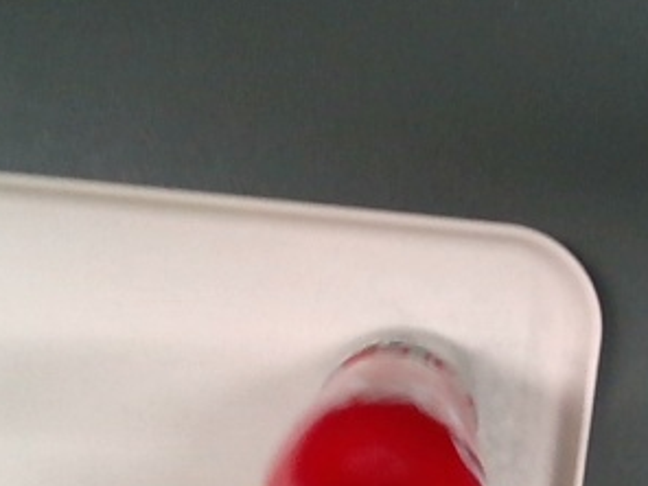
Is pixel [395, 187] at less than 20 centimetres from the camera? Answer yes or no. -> no
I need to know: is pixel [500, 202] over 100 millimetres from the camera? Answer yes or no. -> yes
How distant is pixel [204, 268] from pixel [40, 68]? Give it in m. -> 0.092 metres
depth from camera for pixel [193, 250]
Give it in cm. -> 30.7 centimetres
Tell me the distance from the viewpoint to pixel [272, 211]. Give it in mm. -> 303 millimetres
